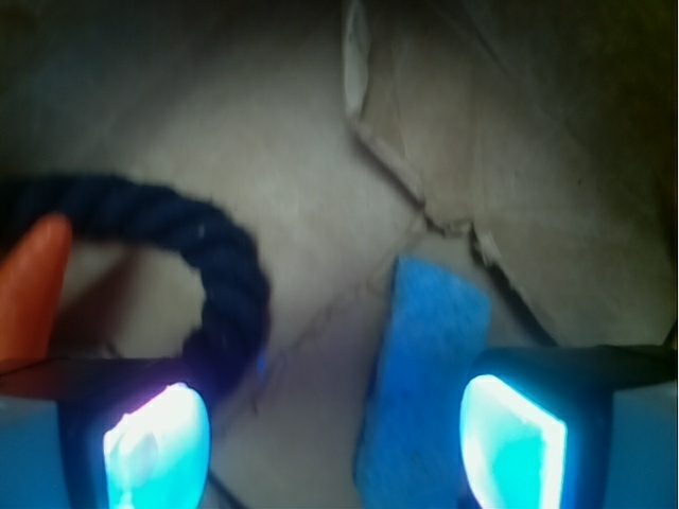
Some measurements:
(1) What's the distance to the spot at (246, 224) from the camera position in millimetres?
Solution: roughly 106 mm
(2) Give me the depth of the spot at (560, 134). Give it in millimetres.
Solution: roughly 108 mm
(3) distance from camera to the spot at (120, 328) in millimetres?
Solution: roughly 104 mm
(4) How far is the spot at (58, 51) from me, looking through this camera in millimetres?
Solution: roughly 79 mm
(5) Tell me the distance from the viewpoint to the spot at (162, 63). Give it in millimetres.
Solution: roughly 96 mm
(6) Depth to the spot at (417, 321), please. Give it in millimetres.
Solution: roughly 89 mm
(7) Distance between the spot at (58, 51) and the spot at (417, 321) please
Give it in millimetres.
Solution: roughly 113 mm
